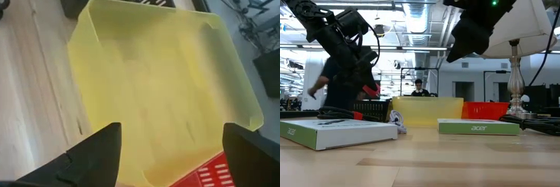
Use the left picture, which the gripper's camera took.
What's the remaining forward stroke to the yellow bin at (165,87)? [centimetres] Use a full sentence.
To be level with the yellow bin at (165,87), the gripper must still advance 23.8 centimeters.
